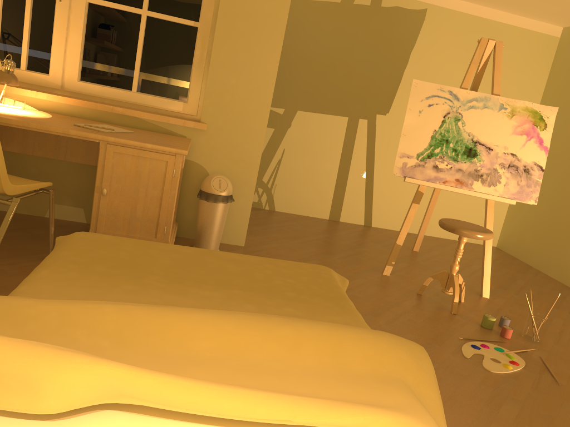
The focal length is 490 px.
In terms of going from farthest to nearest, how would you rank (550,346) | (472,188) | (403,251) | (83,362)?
1. (403,251)
2. (472,188)
3. (550,346)
4. (83,362)

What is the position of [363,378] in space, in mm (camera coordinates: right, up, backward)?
(207, -436, -1304)

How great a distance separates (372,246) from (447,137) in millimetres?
1285

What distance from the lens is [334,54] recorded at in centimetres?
481

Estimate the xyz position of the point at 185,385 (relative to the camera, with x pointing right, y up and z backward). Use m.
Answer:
(-0.20, -0.35, -1.01)

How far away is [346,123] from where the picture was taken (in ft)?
16.4

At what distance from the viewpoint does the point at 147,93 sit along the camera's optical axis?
11.4ft

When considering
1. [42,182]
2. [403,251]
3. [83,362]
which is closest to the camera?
[83,362]

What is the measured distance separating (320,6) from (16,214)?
321cm

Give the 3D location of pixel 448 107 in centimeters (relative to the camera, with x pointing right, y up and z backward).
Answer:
(119, 78, -360)

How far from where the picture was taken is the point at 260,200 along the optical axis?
5.05 m

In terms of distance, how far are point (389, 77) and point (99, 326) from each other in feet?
14.2

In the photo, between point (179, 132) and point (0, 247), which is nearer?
point (0, 247)

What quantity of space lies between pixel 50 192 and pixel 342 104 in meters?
3.14

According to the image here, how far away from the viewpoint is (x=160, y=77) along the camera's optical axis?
11.3 feet

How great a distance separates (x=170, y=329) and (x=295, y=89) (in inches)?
153

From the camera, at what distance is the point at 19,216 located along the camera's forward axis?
3.32 m

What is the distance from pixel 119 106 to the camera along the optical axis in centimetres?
337

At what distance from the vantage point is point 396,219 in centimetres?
533

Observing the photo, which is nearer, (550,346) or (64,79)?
(550,346)

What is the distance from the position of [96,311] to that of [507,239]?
509 cm

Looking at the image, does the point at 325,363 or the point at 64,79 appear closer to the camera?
the point at 325,363

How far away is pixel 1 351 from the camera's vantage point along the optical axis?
0.96 m
